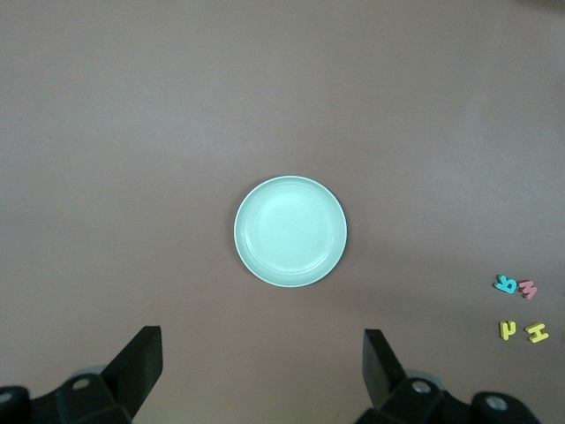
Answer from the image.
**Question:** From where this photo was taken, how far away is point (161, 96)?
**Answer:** About 609 millimeters

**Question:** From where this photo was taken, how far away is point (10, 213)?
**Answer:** About 634 millimeters

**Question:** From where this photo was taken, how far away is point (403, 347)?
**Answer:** About 650 millimeters

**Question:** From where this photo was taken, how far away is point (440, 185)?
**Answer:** About 617 millimeters

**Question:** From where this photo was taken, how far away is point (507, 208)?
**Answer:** About 620 millimeters

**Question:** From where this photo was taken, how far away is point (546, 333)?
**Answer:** About 642 millimeters

